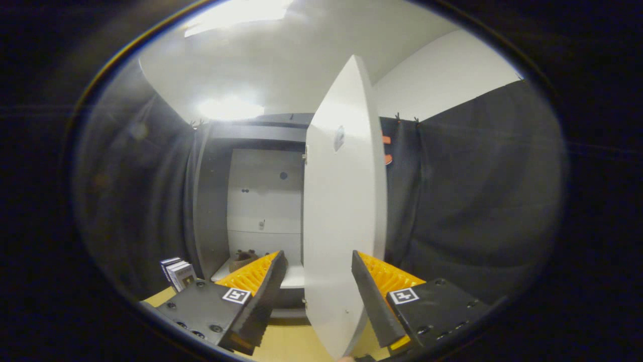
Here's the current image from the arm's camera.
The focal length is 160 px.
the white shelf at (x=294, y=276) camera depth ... 47.4 centimeters
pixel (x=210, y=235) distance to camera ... 43.8 centimeters
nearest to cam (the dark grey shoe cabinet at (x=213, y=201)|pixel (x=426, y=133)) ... the dark grey shoe cabinet at (x=213, y=201)
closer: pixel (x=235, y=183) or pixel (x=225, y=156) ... pixel (x=225, y=156)
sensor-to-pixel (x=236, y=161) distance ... 68.3 centimeters
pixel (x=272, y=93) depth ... 136.2 centimeters
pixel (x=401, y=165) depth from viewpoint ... 88.2 centimeters
